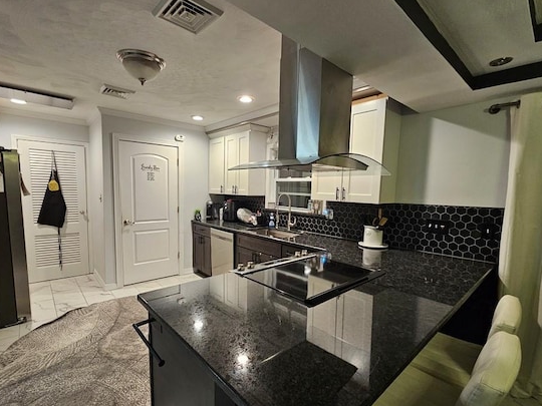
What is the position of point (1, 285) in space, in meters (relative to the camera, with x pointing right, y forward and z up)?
(-2.72, 2.57, -0.83)

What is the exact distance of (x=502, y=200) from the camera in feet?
6.80

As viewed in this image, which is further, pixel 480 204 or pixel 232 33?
pixel 480 204

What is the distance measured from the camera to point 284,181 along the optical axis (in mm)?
3640

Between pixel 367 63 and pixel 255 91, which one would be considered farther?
pixel 255 91

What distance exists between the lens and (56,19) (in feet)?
5.30

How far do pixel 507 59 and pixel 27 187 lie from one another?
5.24 m

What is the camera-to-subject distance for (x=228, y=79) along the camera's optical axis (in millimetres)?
2477

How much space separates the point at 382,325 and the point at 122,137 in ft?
12.3

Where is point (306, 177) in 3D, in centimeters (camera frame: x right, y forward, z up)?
(41, 321, 28)

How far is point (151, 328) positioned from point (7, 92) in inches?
119

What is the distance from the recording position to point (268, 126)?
3.93 metres

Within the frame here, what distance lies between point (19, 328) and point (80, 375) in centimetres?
130

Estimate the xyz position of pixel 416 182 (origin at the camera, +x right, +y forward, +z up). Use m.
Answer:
(1.28, 2.48, 0.17)

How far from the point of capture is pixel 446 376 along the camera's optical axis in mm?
1266

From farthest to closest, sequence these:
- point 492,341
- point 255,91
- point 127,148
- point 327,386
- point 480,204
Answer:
1. point 127,148
2. point 255,91
3. point 480,204
4. point 492,341
5. point 327,386

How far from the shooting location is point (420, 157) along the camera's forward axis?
2.46 meters

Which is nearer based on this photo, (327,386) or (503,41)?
(327,386)

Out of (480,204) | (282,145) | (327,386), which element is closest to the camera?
(327,386)

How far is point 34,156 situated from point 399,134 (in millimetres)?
4675

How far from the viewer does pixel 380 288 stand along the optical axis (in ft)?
5.00

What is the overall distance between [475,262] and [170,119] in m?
3.95

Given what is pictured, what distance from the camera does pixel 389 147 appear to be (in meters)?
2.45
